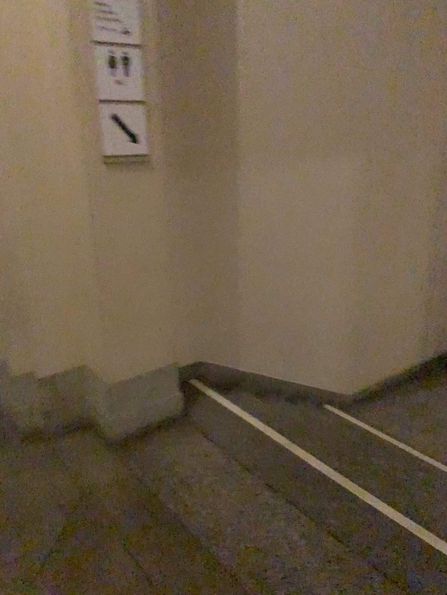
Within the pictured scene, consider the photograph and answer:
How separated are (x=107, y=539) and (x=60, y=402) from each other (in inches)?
33.5

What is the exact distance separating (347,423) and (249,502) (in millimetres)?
1566

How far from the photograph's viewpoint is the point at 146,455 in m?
2.40

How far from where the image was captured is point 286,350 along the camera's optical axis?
3.68 metres

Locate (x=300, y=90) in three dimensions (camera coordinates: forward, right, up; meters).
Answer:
(3.17, 0.48, 1.30)

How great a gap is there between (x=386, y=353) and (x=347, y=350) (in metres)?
0.61

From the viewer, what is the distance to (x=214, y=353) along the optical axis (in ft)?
10.7

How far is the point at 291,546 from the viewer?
1860 mm

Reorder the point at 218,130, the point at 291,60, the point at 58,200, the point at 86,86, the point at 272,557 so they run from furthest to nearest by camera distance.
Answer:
the point at 291,60
the point at 218,130
the point at 58,200
the point at 86,86
the point at 272,557

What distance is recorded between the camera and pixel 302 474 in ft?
7.40

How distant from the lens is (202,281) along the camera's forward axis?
308 centimetres

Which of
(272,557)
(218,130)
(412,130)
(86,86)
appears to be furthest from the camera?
(412,130)

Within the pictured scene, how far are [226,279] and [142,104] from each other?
51.3 inches

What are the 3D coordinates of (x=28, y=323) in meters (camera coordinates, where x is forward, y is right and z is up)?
(2.42, -0.95, -0.13)

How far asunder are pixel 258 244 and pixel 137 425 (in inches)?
55.3

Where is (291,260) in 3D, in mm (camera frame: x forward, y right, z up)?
(3486, 465, 248)

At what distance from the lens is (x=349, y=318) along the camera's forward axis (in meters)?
4.04

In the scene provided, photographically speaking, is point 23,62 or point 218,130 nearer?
point 23,62

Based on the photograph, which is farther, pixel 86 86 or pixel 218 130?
pixel 218 130

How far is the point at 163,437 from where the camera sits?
2.54 meters

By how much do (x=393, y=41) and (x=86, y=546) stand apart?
3.68 metres

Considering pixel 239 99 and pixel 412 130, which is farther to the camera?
pixel 412 130

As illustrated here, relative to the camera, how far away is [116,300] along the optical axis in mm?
2316
